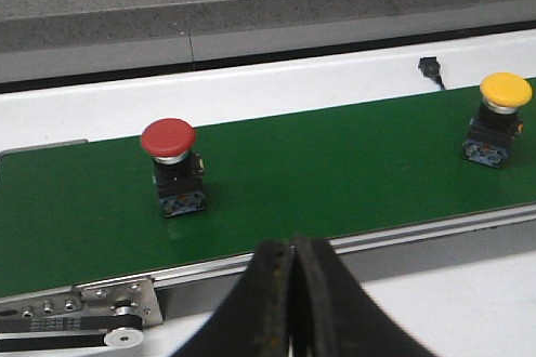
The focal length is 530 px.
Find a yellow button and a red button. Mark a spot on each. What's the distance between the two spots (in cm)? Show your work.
Yellow button: pixel (504, 89), depth ≈ 40.8 cm
Red button: pixel (167, 137), depth ≈ 37.6 cm
Offset across the image ≈ 25.3 cm
Depth offset = 40.8 − 37.6 = 3.2 cm
Total distance = √(offset across the image² + depth offset²) = √(25.3² + 3.2²) = 25.5 cm
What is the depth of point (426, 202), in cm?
42.6
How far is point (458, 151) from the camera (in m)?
0.47
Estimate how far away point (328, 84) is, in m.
0.65
